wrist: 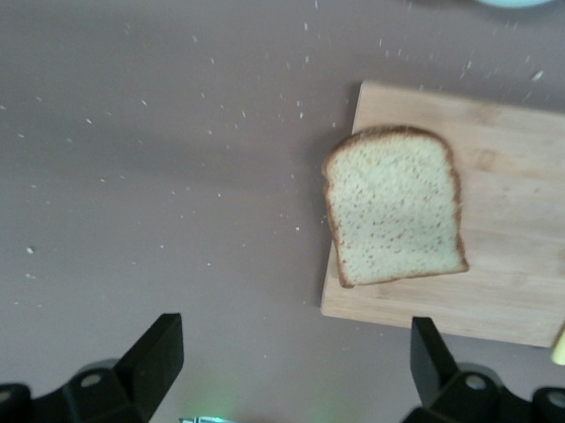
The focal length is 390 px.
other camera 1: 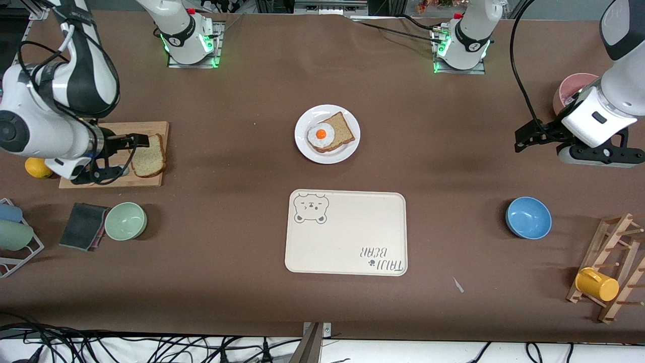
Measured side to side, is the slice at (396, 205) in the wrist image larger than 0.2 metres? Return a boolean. False
